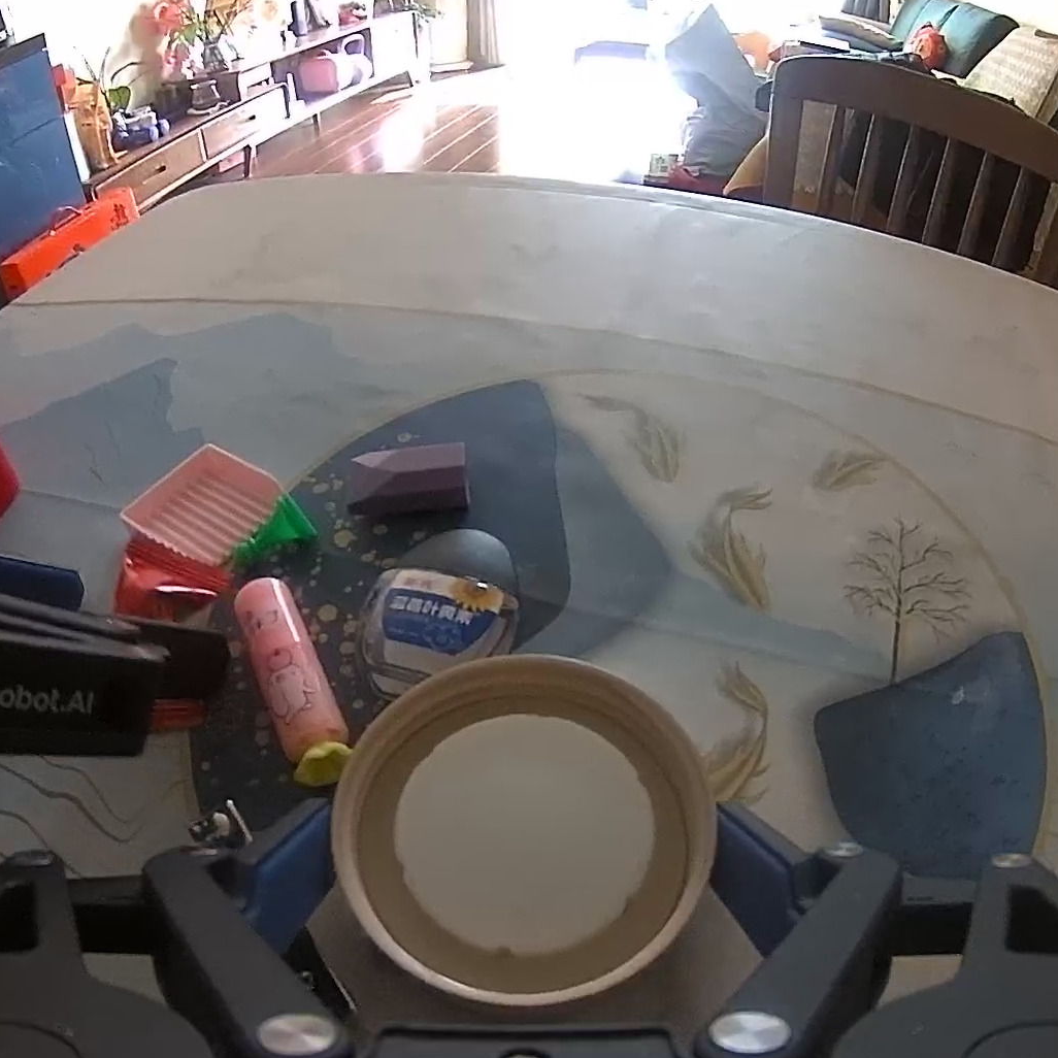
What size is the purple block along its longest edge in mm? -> 36 mm
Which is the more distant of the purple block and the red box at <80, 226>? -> The red box
